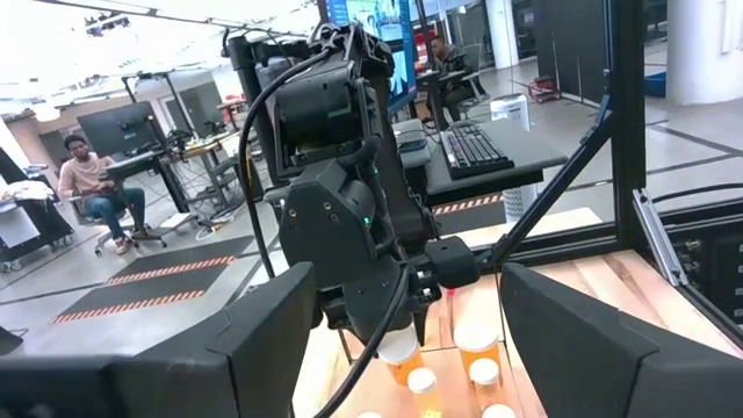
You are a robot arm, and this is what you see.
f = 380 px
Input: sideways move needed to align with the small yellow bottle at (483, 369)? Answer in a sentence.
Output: To line the gripper up with the small yellow bottle at (483, 369), it needs to move 9.1cm right.
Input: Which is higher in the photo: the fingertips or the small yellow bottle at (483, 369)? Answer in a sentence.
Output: In the photo, the fingertips appear higher than the small yellow bottle at (483, 369).
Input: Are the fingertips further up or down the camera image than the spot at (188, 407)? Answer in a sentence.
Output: The fingertips are further up in the camera image.
